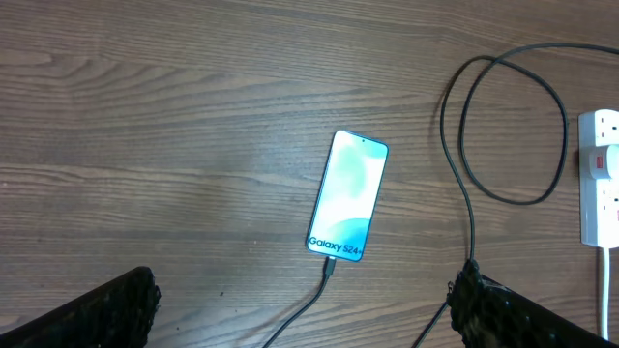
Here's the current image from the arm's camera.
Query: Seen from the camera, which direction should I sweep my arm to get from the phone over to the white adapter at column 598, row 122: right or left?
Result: right
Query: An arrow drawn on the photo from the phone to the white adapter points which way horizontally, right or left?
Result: right
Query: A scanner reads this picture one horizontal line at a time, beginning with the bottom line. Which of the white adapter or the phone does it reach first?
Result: the phone
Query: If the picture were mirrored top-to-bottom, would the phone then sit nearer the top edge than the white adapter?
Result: yes
